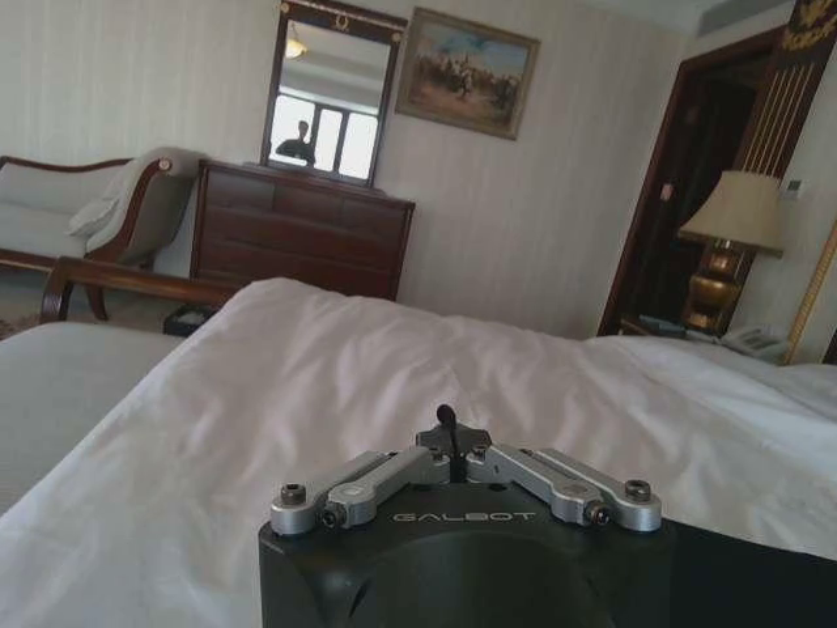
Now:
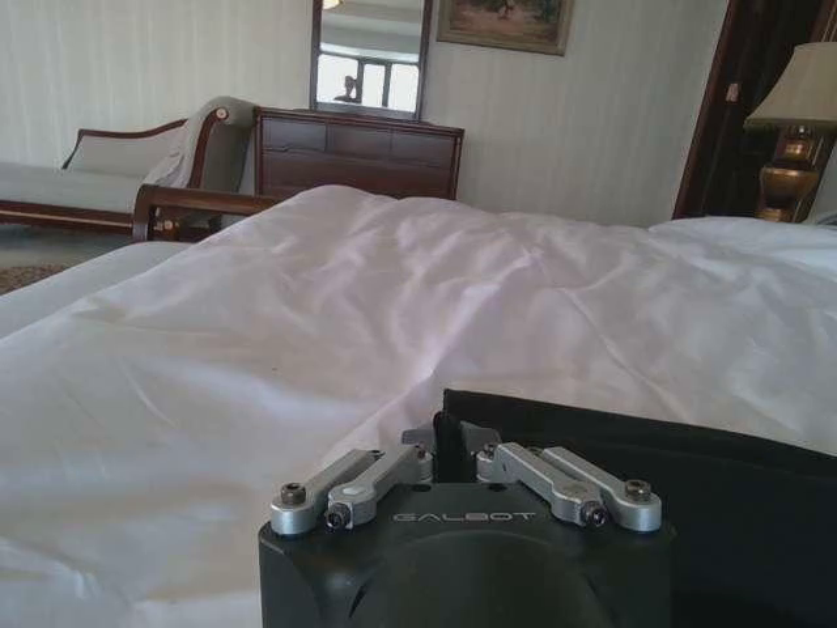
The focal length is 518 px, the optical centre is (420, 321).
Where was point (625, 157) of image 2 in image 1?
[567, 241]
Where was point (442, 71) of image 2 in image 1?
[398, 142]
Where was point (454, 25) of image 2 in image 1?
[413, 99]
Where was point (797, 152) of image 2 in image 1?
[722, 266]
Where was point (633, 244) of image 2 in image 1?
[575, 380]
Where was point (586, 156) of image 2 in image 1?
[531, 236]
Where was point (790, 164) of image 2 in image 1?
[716, 276]
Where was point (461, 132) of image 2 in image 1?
[411, 206]
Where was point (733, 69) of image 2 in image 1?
[667, 171]
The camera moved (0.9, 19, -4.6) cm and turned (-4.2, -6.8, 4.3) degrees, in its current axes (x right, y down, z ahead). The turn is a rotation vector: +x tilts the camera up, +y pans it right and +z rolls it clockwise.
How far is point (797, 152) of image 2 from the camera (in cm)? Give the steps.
Same point in image 1: (722, 266)
Lens distortion: small
With the camera's turn undone = (722, 266) rotated by (4.2, 6.8, -4.3) degrees = (808, 194)
Disparity in y = 194 - 152 = 42 px
Pixels from centre = 194 - 321 = -127 px
Depth = (focal length · move down - pixels from centre · move ahead) / disparity = (518 · 19 - (-127) · (-4.6)) / 42 = (9842 - 584.2) / 42 = 9257.8 / 42 = 220.4 cm
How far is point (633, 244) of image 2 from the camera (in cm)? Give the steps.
Same point in image 1: (575, 380)
Lens distortion: small
With the camera's turn undone = (575, 380) rotated by (4.2, 6.8, -4.3) degrees = (647, 329)
Disparity in y = 329 - 244 = 85 px
Pixels from centre = 329 - 321 = 8 px
Depth = (focal length · move down - pixels from centre · move ahead) / disparity = (518 · 19 - 8 · (-4.6)) / 85 = (9842 - (-36.8)) / 85 = 9878.8 / 85 = 116.2 cm
